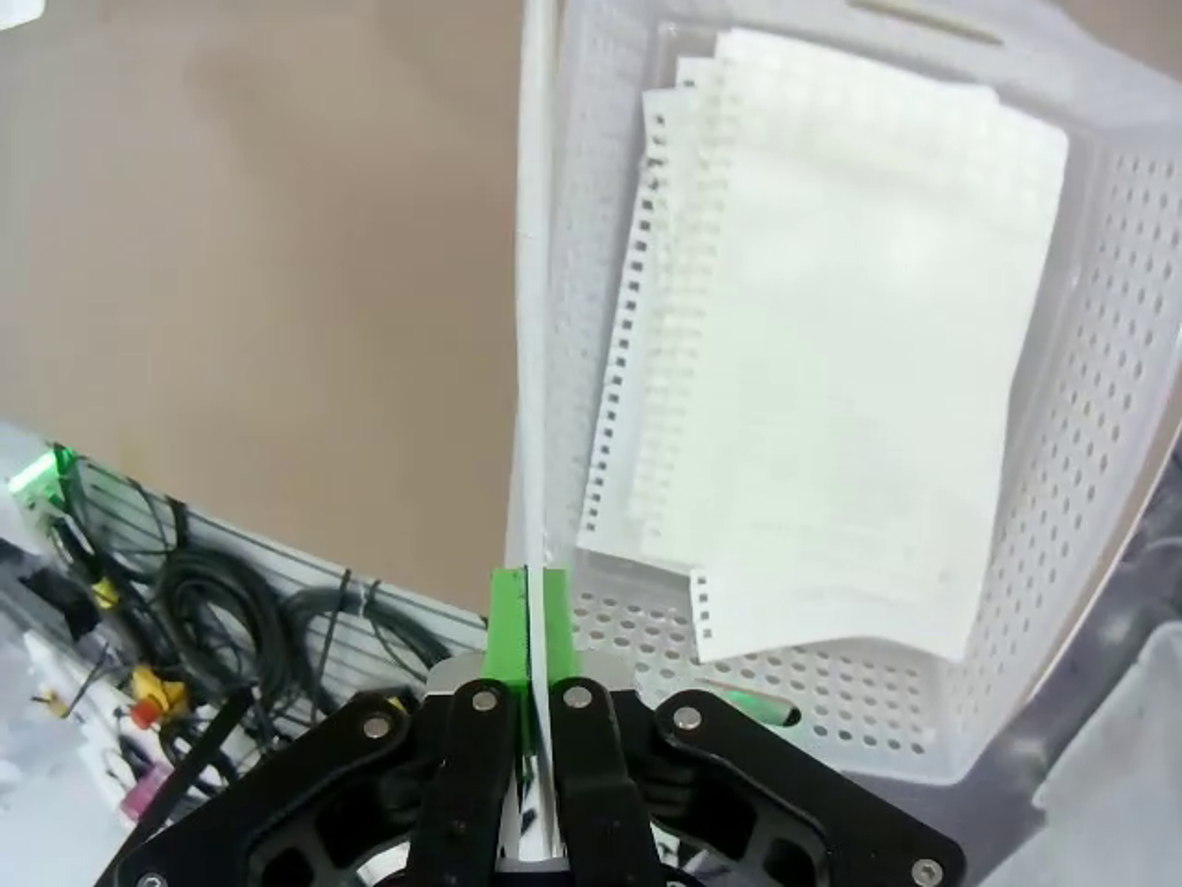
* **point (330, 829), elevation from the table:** 228mm
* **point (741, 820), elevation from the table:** 207mm
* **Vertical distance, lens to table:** 269mm
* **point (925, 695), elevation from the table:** 27mm
